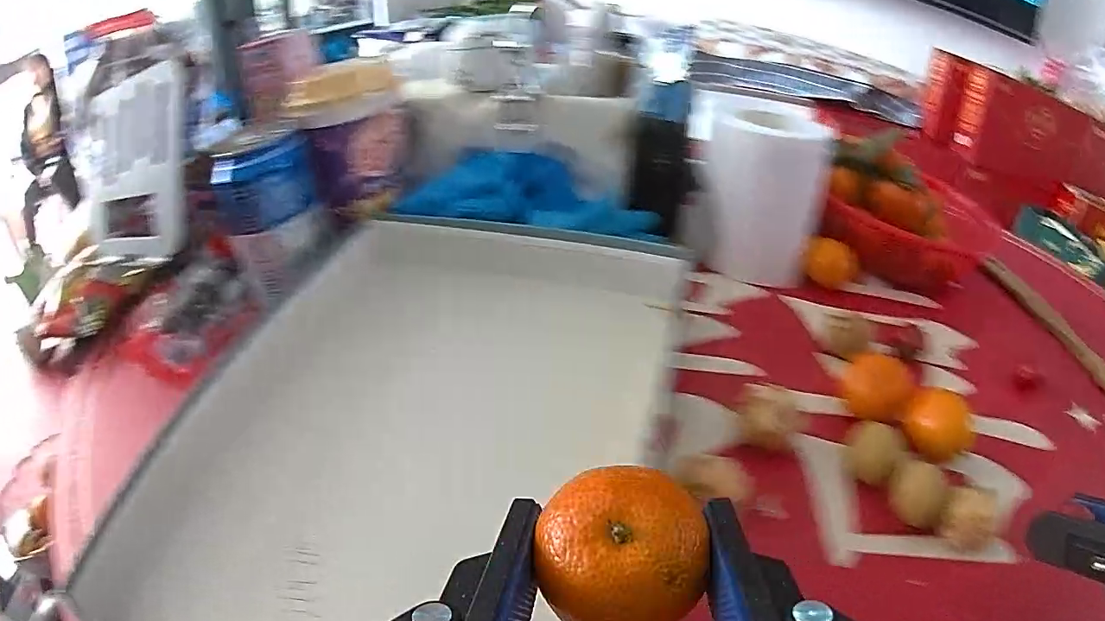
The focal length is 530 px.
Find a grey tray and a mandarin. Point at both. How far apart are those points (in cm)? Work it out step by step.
Grey tray: at (373, 396), depth ≈ 23.7 cm
Mandarin: at (622, 552), depth ≈ 9.5 cm
Offset in the image plane ≈ 12.1 cm
Depth offset = 23.7 − 9.5 = 14.2 cm
Straight-line distance = √(offset in the image plane² + depth offset²) = √(12.1² + 14.2²) = 18.7 cm
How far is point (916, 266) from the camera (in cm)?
31.4
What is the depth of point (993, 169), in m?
1.130
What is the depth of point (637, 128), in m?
0.308
